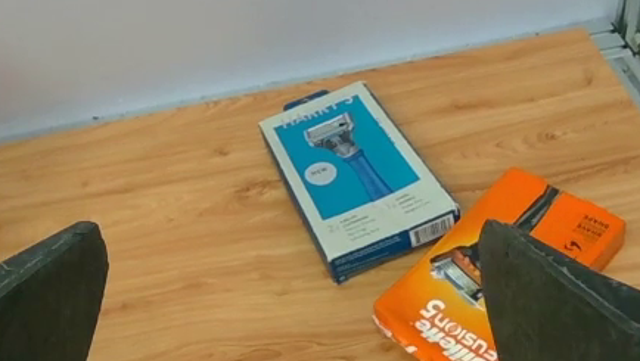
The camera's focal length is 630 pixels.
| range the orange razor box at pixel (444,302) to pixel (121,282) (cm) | 28 |
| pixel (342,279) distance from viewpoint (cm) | 51 |
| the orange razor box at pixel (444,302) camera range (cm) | 46 |
